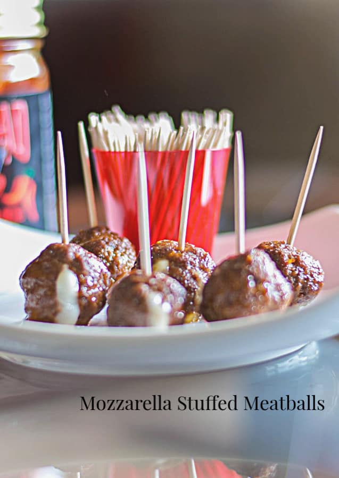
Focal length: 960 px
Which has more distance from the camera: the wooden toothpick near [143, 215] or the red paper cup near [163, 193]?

It would be the red paper cup.

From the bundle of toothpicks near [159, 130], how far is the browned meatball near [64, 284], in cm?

11.0cm or so.

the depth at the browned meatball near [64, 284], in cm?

About 32.3cm from the camera.

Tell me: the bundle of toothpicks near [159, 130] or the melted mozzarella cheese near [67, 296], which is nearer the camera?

The melted mozzarella cheese is closest.

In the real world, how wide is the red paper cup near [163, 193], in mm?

That'd be about 54mm.

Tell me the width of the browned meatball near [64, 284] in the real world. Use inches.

Maybe 1.2in.

